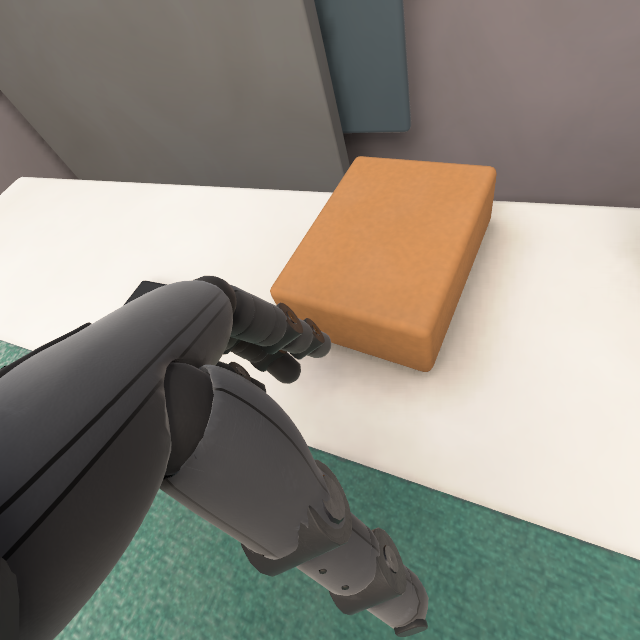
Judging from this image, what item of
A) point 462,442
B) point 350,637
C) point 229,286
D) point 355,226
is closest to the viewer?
point 229,286

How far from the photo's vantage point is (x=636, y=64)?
908 millimetres

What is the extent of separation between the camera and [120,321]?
0.288 feet

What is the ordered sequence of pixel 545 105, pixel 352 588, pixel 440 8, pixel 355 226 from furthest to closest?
pixel 545 105 → pixel 440 8 → pixel 355 226 → pixel 352 588

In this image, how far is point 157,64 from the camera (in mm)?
1053

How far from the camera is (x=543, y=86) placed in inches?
39.85

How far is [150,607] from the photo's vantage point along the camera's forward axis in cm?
23.3

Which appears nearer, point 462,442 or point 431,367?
point 462,442

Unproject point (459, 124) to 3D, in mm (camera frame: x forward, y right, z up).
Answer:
(1173, 418, 585)

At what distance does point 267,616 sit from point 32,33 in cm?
155.6

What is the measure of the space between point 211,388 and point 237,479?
0.020 meters

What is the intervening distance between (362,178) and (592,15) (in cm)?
96.1

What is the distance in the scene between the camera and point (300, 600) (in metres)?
0.216

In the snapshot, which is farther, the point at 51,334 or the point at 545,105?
the point at 545,105

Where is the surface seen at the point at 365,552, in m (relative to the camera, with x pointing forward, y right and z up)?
(0.110, 0.013, -0.065)

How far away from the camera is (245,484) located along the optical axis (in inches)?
3.34

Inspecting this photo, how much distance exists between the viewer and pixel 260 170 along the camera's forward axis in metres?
1.241

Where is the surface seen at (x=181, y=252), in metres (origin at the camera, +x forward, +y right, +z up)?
(0.420, -0.148, 0.072)

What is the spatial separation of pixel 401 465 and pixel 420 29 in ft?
3.780

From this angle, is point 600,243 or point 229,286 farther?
point 600,243

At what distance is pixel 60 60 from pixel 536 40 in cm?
131.6

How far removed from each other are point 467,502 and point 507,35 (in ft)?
3.742

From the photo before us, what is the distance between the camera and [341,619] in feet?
0.679
